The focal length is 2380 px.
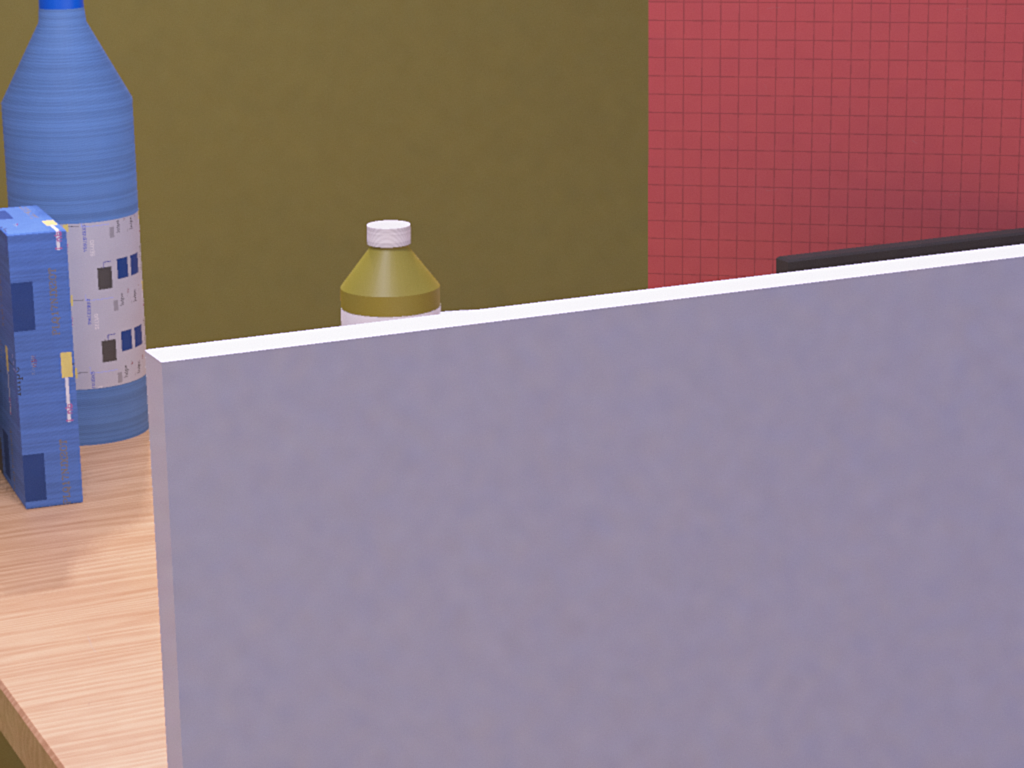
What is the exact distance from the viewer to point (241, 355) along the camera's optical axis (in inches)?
33.78

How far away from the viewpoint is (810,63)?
4224 mm

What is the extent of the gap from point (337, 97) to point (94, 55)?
1.921ft

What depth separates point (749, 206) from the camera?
4.312m

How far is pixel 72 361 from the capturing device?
4.875 ft

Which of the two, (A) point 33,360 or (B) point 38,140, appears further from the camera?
(B) point 38,140

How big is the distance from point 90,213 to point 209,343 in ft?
2.472

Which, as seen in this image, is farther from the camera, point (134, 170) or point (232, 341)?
point (134, 170)

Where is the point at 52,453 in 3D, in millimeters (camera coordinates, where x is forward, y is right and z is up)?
(1495, -289, -44)

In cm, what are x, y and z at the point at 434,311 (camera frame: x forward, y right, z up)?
(164.3, -5.4, 5.0)

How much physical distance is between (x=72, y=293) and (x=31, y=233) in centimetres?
15.4

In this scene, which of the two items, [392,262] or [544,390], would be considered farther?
[392,262]

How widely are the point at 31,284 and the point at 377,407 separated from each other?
632 mm

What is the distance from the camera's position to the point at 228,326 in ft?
7.127

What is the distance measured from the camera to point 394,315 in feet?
5.331

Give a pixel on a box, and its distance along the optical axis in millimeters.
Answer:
(37,362), 1478 millimeters

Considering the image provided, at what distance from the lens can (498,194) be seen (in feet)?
7.418

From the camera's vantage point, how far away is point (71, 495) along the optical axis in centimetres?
150.6
